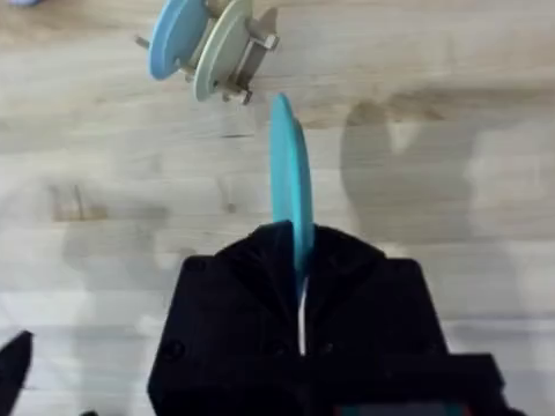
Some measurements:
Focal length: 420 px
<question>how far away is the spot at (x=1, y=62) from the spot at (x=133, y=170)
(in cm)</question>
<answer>22.2 centimetres</answer>
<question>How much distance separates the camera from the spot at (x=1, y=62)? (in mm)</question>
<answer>549 millimetres</answer>
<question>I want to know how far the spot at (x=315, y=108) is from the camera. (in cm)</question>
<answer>47.2 centimetres</answer>
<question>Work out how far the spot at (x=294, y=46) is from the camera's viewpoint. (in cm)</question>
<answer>46.9 centimetres</answer>
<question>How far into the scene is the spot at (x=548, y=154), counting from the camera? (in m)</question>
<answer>0.426 metres</answer>
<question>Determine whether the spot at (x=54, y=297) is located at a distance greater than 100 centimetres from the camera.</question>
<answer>no</answer>
